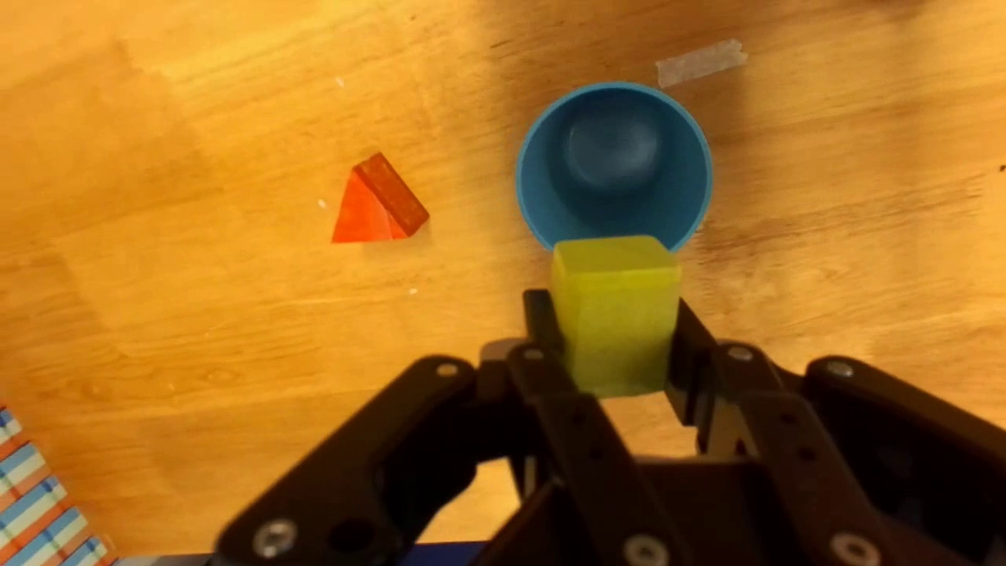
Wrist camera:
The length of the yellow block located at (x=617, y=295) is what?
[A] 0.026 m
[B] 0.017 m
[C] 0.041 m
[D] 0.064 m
[C]
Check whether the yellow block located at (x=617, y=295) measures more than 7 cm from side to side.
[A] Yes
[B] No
[B]
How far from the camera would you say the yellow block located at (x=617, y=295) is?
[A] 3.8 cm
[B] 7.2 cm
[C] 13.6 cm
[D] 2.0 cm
[C]
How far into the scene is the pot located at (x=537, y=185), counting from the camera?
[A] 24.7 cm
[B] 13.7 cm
[A]
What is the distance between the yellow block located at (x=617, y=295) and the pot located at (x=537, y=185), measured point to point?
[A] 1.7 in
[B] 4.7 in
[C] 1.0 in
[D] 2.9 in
[B]
